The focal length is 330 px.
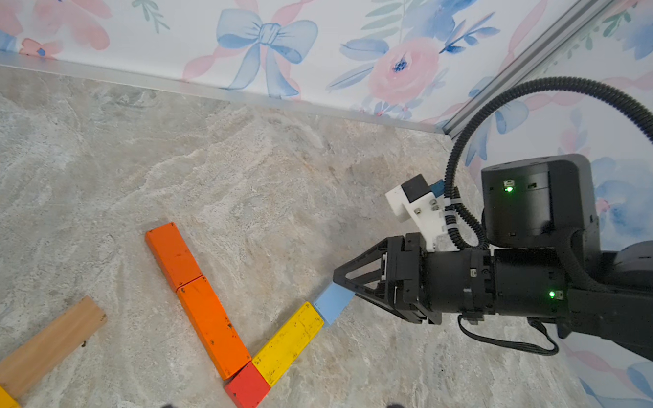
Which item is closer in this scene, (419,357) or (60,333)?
(60,333)

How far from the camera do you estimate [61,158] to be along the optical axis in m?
0.297

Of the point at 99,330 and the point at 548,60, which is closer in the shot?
the point at 99,330

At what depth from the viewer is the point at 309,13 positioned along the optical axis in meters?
0.460

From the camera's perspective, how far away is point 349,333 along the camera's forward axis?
15.00 inches

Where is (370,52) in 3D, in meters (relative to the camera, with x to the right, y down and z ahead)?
(0.065, -0.223, 0.557)

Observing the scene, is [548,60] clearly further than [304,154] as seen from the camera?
Yes

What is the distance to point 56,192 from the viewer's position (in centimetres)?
27.9

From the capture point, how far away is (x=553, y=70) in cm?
68.2

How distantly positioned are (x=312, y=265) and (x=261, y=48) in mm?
292

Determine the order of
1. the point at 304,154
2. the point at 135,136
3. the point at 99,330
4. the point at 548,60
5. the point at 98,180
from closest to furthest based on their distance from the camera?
the point at 99,330 < the point at 98,180 < the point at 135,136 < the point at 304,154 < the point at 548,60

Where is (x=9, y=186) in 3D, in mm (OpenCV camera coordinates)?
(-283, -16, 260)

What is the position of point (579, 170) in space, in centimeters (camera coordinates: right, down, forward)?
(16.8, -1.9, 24.8)

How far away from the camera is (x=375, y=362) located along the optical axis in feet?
1.249

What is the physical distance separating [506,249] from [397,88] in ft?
1.381

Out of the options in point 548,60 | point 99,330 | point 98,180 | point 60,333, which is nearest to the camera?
point 60,333

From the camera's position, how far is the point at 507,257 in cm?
30.0

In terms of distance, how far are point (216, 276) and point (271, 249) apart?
0.244 ft

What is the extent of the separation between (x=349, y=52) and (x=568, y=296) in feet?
1.385

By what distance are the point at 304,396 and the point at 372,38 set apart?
0.479m

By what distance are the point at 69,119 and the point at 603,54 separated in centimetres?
79.4

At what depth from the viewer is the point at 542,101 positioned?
2.302 feet

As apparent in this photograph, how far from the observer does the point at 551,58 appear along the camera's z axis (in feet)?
2.238
